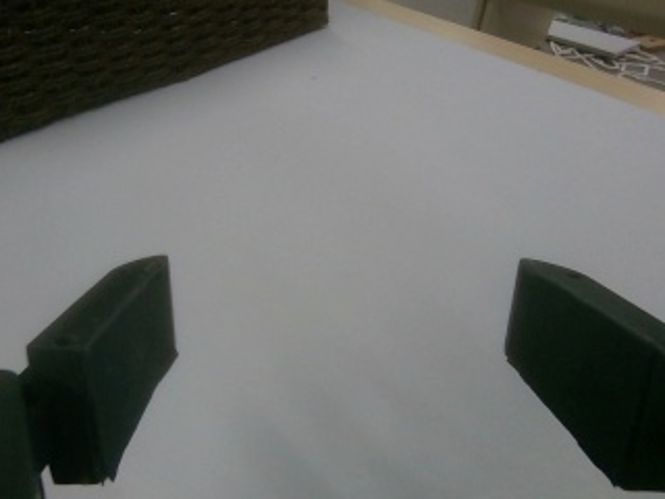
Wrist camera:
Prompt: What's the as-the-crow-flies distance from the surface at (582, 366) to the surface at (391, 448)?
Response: 116 millimeters

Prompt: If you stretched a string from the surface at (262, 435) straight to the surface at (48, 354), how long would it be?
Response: 135 millimeters

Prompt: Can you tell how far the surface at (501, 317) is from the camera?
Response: 230 millimeters

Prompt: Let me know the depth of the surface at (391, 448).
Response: 182 millimeters

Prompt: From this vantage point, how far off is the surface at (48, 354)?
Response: 63 millimeters

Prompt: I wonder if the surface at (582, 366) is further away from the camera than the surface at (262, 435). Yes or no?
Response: no

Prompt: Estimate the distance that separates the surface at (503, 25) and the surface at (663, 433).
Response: 2018 millimeters

